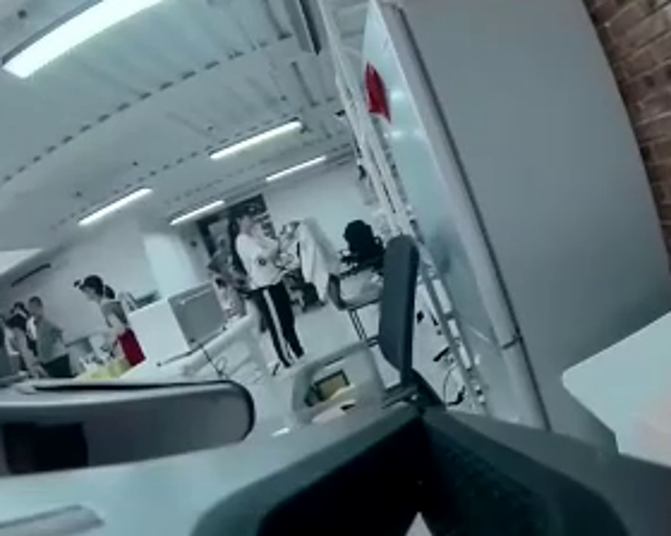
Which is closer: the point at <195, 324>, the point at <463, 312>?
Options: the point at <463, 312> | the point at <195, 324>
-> the point at <463, 312>
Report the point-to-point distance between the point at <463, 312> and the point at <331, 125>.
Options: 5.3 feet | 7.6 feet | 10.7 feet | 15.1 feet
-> 10.7 feet
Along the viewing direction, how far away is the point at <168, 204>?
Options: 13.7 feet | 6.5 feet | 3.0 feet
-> 13.7 feet
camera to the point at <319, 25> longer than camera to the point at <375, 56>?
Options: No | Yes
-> Yes
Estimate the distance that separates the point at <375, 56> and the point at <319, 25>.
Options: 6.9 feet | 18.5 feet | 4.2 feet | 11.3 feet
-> 6.9 feet
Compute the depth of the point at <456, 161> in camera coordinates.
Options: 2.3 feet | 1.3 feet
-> 2.3 feet
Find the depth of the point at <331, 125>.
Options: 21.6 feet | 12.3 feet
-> 12.3 feet
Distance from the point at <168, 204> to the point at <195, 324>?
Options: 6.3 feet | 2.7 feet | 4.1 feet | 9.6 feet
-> 9.6 feet
